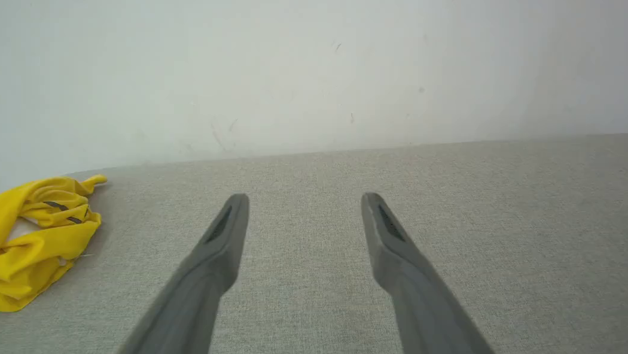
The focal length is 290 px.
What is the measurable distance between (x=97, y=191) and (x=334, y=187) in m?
0.313

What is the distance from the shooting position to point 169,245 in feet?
0.951

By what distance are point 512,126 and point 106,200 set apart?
702 millimetres

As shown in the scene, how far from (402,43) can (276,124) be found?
0.865 feet

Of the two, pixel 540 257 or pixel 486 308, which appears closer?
pixel 486 308

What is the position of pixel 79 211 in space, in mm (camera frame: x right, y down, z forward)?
(-237, 35, 297)

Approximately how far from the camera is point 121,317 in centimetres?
23.2

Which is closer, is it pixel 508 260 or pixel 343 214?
pixel 508 260

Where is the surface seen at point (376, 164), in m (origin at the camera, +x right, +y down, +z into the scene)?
(0.084, -0.017, 0.401)

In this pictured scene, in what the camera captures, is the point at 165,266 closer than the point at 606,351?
No

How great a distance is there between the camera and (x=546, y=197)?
0.319 metres

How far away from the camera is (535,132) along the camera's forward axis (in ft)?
1.924

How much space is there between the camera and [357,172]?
1.260ft

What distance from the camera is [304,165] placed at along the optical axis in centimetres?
41.3

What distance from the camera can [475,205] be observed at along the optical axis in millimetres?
311

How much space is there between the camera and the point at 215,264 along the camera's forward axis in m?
0.079

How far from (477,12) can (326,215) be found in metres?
0.415

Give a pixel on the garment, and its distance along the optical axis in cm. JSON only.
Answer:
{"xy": [6, 245], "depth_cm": 24.2}
